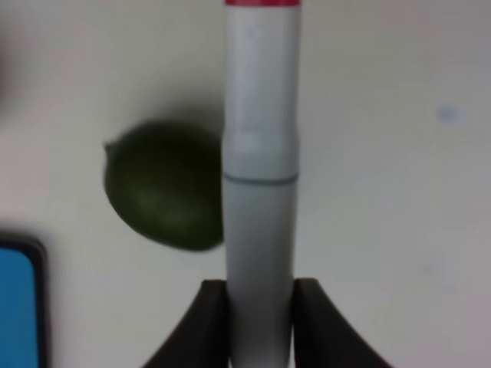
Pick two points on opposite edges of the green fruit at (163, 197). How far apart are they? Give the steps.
Physical size ≈ 6.0 cm
Endpoints: (163, 123), (163, 243)
Apparent size = 243 - 123 = 120 px
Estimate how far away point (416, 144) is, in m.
0.25
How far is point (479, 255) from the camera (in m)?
0.27
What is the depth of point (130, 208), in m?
0.22
